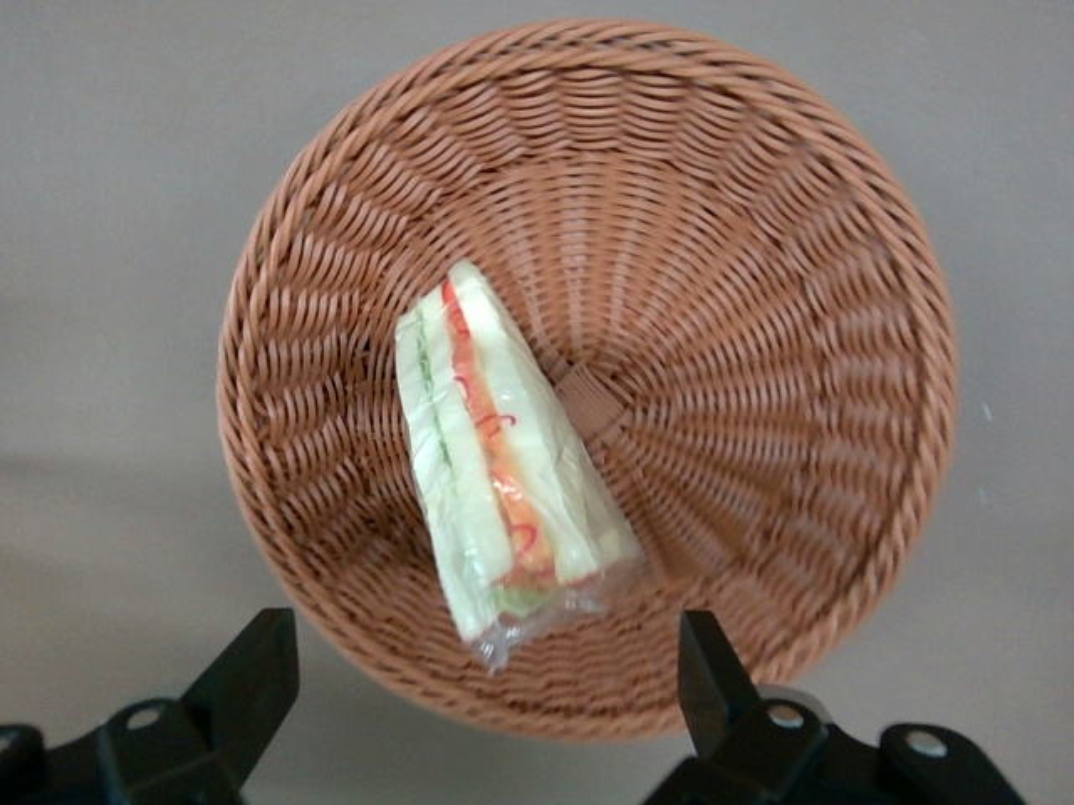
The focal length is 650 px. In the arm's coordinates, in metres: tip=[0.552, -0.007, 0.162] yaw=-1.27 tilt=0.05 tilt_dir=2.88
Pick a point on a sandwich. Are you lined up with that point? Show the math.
Sandwich: at (504, 462)
Going straight down, the gripper lands at: (502, 566)
Offset right in the image: about -0.001 m
Offset up in the image: about 0.025 m
Image right, in the arm's axes = (cos(yaw), sin(yaw)) = (cos(-1.27), sin(-1.27)) = (0.296, -0.955)
Image up, in the arm's axes = (-sin(yaw), cos(yaw)) = (0.955, 0.296)
Move = offset right * image right + offset up * image up = -0.001 * (0.296, -0.955) + 0.025 * (0.955, 0.296) = (0.024, 0.008) m
New position = tip + move = (0.552, -0.007) + (0.024, 0.008) = (0.576, 0.001) m
Distance to move = sqrt(0.024^2 + 0.008^2) = 0.025 m
Lined up (within 0.02 m)? 0.025 >= 0.02, so no
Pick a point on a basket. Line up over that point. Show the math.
Basket: at (754, 336)
Going straight down, the gripper lands at: (502, 566)
Offset right in the image: about 0.104 m
Offset up in the image: about 0.057 m
Image right, in the arm's axes = (cos(yaw), sin(yaw)) = (cos(-1.27), sin(-1.27)) = (0.296, -0.955)
Image up, in the arm's axes = (-sin(yaw), cos(yaw)) = (0.955, 0.296)
Move = offset right * image right + offset up * image up = 0.104 * (0.296, -0.955) + 0.057 * (0.955, 0.296) = (0.085, -0.082) m
New position = tip + move = (0.552, -0.007) + (0.085, -0.082) = (0.637, -0.089) m
Distance to move = sqrt(0.085^2 + (-0.082)^2) = 0.118 m
Lined up before moving (within 0.02 m)? 0.118 >= 0.02, so no
